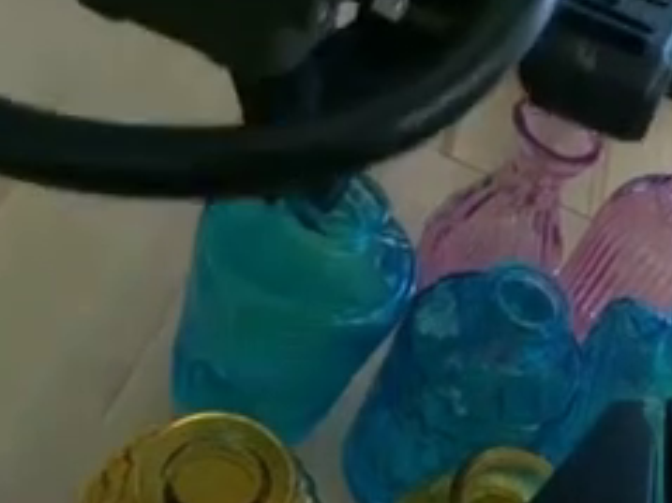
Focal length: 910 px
- Find the depth of the spot at (91, 439). No need to be exact. Tell me briefly.
- Somewhere near 38 centimeters.
- I need the depth offset of the spot at (234, 116) relative to the spot at (664, 358), please. No need to be exact. Tell me briefly.
- Close to 26 centimeters.
- For the log: distance between the spot at (293, 245) and the spot at (29, 453)? No need to be exact. Tell me briefly.
- Around 15 centimeters.
- how much further is the spot at (66, 18) than the spot at (293, 245) from the cam
No need to be exact. Tell me briefly.
- Approximately 26 centimeters.
- The spot at (29, 453) vs the spot at (285, 321): is the first one nearer the camera?
- no
- Length of the straight line joining the spot at (91, 439) and the spot at (66, 18)? No need to be exact. Tell me briefly.
- Just about 26 centimeters.
